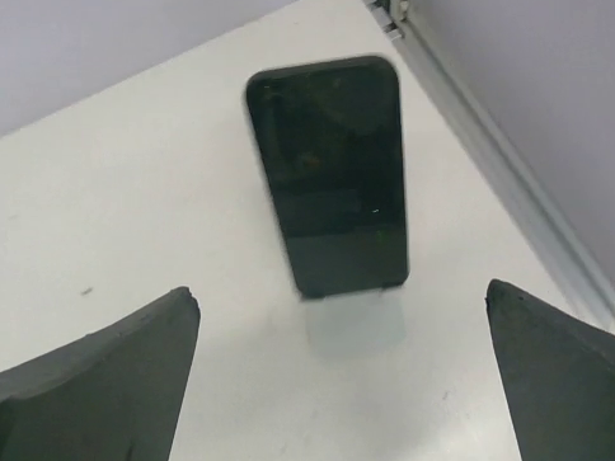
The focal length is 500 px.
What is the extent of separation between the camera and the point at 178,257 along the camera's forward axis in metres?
0.385

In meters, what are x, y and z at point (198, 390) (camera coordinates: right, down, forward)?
(-0.075, 0.111, 0.348)

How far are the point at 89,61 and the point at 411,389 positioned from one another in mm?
360

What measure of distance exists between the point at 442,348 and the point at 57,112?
14.84 inches

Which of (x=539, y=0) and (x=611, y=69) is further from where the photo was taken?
(x=539, y=0)

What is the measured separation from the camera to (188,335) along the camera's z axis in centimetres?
14.3

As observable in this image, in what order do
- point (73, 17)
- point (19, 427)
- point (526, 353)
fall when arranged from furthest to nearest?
point (73, 17) > point (526, 353) > point (19, 427)

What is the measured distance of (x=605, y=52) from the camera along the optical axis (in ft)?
0.894

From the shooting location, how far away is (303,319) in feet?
1.164

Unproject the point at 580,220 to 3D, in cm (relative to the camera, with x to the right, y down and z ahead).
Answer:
(21.5, -0.8, 37.4)

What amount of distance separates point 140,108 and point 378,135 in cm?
27.2

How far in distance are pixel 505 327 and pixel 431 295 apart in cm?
22.3

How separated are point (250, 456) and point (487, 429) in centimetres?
15.7

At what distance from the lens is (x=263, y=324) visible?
358mm

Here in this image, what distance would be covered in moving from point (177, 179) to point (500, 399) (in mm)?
292

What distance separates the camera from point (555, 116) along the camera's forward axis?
345mm

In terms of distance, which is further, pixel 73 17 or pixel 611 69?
pixel 73 17

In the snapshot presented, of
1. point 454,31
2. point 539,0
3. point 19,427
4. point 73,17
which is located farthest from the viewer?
point 454,31

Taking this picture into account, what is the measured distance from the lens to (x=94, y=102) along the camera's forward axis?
445 mm

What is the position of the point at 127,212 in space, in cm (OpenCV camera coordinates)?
(-14.1, -1.4, 40.4)

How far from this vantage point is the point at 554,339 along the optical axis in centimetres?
9.8

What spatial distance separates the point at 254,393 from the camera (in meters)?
0.343

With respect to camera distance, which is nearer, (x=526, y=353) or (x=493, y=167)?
(x=526, y=353)
